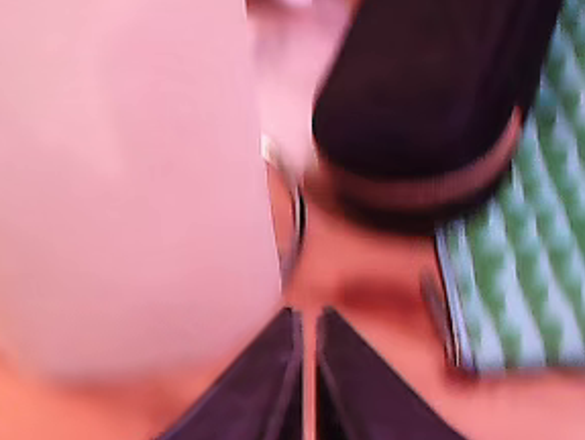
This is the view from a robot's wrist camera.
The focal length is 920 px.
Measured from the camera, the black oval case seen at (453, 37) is 356 millimeters away.
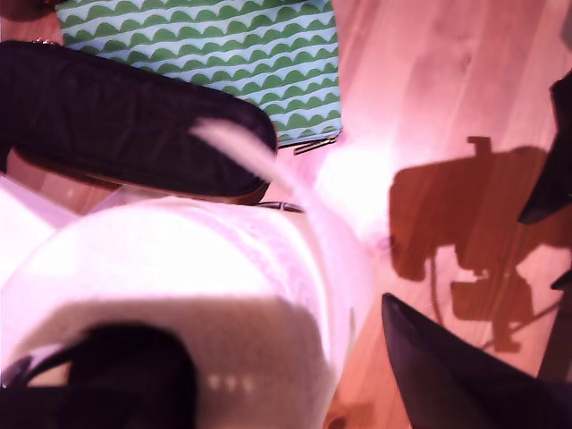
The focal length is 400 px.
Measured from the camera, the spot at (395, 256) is 349 millimeters away.
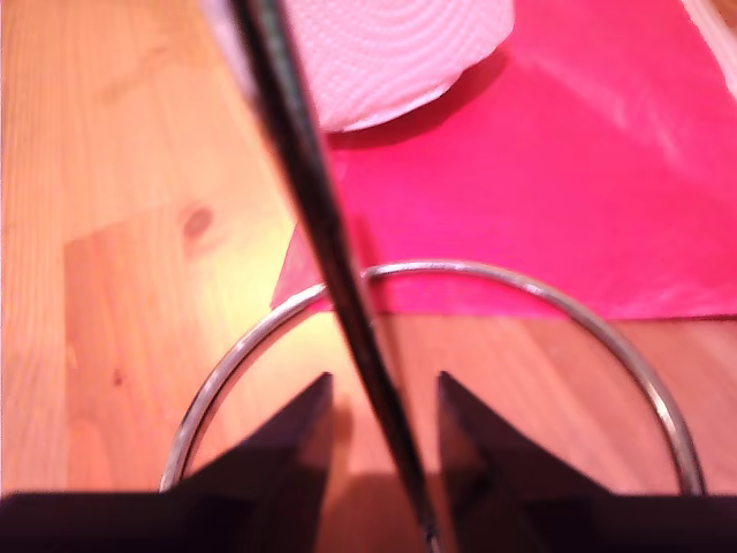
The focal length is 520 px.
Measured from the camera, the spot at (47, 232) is 224 millimeters away.
